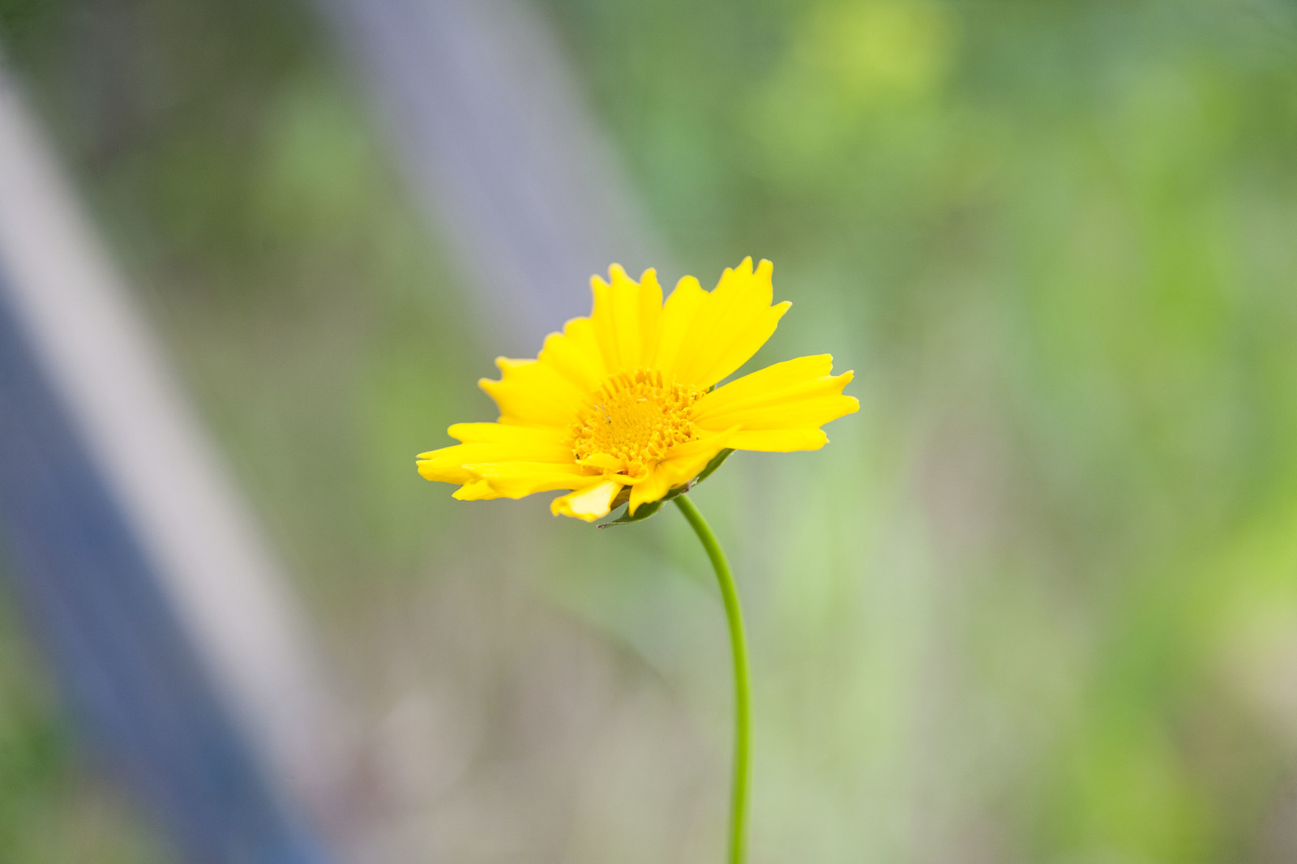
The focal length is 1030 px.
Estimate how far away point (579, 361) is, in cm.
11.6
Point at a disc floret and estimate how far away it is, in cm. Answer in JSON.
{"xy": [633, 421], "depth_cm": 10.8}
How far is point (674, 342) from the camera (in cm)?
11.5
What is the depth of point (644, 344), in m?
0.117
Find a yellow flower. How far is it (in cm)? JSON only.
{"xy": [644, 399], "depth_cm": 11.2}
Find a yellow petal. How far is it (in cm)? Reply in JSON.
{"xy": [778, 405], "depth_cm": 10.5}
